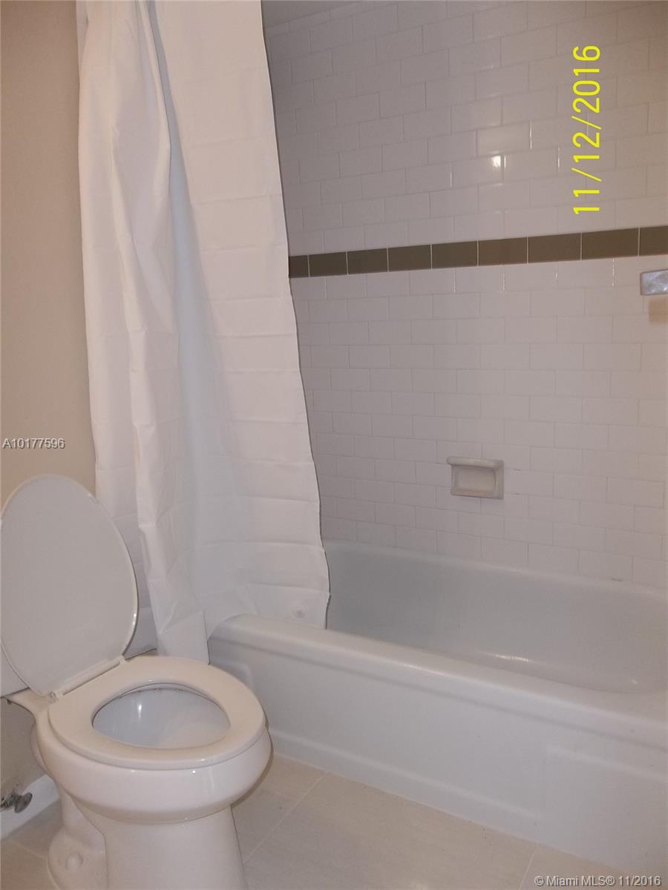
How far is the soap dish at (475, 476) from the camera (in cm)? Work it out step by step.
Opposite edges: (450, 478), (504, 478)
Physical size ~ 17.6 cm
Size in the image = 504 - 450 = 54 px
Focal length ~ 690 px
Depth = focal length * physical size / size in the image = 690 * 17.6 / 54 = 224.9 cm
